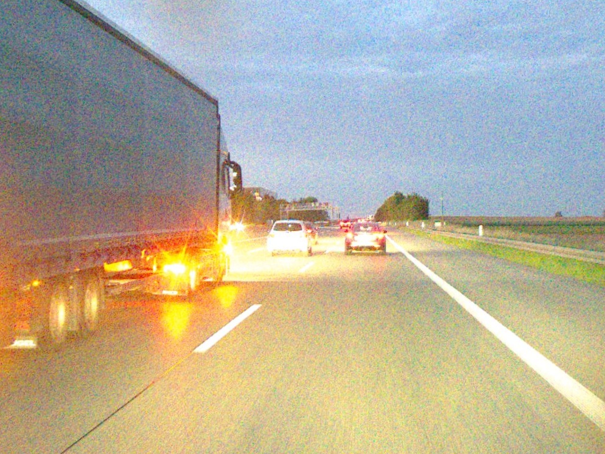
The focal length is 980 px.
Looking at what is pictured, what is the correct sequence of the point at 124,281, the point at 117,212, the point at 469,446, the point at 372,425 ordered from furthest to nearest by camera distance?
the point at 124,281 → the point at 117,212 → the point at 372,425 → the point at 469,446

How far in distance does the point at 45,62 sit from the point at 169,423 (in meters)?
4.86

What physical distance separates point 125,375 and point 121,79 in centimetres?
508

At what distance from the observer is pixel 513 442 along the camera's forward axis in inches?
264

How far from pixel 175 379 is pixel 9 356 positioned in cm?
168

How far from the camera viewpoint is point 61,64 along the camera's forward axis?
36.7 feet

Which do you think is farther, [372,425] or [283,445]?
[372,425]

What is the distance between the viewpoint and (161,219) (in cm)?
1623

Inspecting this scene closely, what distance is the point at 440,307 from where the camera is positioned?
1740cm

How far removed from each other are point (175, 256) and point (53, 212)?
276 inches

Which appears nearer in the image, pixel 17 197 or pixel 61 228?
pixel 17 197

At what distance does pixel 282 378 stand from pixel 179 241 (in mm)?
8563

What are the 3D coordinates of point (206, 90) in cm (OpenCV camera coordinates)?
(-193, -264, 2007)

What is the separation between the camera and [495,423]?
24.4ft

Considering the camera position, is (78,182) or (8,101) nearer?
(8,101)

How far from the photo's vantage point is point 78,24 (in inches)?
468

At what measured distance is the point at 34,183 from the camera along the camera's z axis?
409 inches

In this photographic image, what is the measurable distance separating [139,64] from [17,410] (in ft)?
24.4

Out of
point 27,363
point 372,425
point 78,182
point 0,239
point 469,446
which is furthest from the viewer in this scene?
point 78,182

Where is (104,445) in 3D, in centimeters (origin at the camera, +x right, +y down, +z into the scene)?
(-135, 142, 686)

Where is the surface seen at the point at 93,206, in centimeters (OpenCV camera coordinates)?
(-260, -24, 1257)

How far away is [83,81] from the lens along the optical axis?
39.6 feet

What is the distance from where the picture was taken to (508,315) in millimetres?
15917
